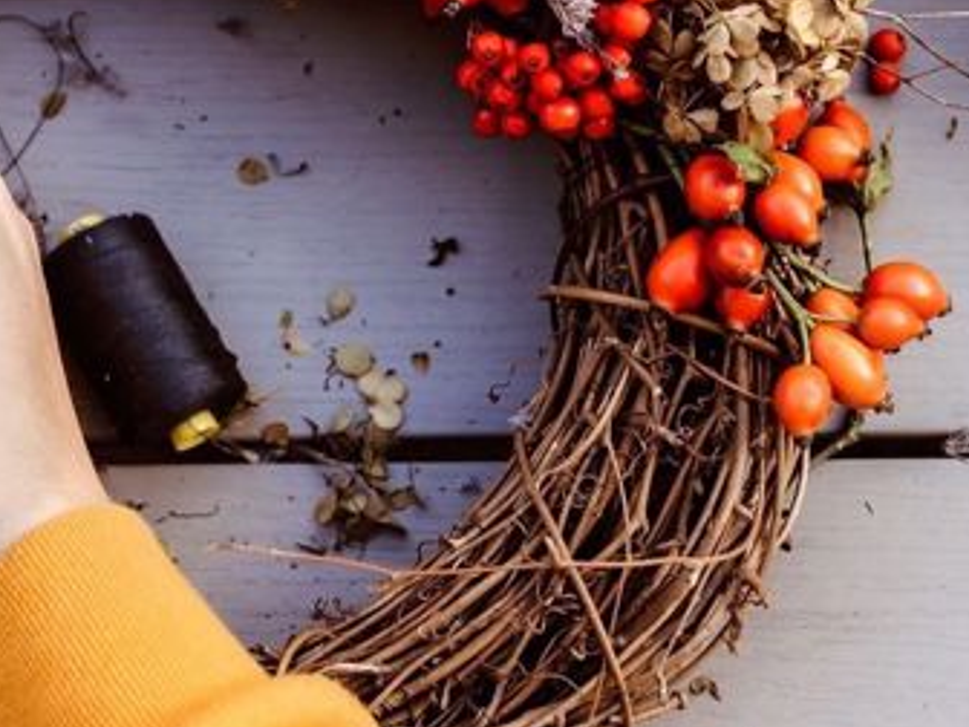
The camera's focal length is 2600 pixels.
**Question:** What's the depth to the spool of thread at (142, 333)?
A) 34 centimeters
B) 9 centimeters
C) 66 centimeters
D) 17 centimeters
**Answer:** C) 66 centimeters

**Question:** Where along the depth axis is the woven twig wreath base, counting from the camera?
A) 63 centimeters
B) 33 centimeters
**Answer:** A) 63 centimeters

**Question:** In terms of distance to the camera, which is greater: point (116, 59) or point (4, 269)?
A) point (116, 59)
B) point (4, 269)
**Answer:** A) point (116, 59)

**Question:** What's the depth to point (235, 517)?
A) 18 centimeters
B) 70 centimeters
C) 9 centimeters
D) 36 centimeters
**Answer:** B) 70 centimeters

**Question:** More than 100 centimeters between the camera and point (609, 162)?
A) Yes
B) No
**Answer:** B) No

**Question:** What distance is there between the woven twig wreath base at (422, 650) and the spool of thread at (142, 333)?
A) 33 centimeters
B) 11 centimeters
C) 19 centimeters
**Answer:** B) 11 centimeters

